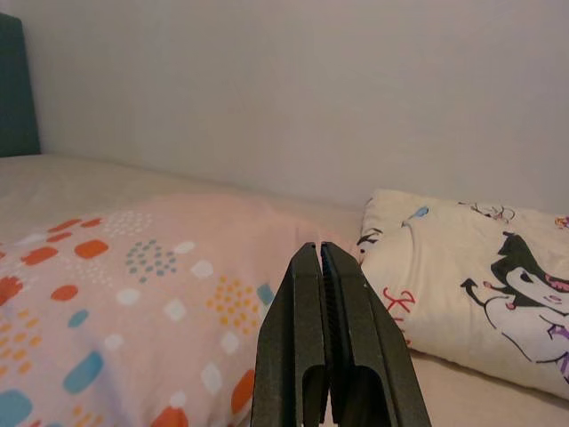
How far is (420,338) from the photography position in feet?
1.59

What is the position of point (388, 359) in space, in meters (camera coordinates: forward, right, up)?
(0.070, 0.020, -0.029)

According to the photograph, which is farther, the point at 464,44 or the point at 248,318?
the point at 464,44

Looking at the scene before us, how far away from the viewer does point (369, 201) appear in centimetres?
98.4

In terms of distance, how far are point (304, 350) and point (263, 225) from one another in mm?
420

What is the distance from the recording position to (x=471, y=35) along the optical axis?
2.836 ft

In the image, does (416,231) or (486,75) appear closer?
(416,231)

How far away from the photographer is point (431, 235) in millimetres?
612

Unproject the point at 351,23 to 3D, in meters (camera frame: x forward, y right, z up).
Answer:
(0.928, 0.172, 0.476)

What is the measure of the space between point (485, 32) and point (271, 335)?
40.19 inches

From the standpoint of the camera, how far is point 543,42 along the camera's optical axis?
837mm

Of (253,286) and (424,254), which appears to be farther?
(424,254)

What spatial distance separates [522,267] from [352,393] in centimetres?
56.6

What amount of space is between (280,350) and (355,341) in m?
0.01

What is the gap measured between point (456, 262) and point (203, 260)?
0.39 m

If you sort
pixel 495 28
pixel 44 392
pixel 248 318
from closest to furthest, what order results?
pixel 44 392, pixel 248 318, pixel 495 28

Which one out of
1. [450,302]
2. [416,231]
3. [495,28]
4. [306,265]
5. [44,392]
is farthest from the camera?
[495,28]

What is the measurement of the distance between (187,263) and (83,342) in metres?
0.12

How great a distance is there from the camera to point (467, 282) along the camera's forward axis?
0.51 m

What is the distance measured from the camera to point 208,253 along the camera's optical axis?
0.39 meters

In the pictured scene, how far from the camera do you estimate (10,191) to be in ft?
3.07

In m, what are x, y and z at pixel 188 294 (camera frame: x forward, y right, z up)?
(0.341, -0.092, -0.081)

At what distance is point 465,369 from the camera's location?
1.582 ft
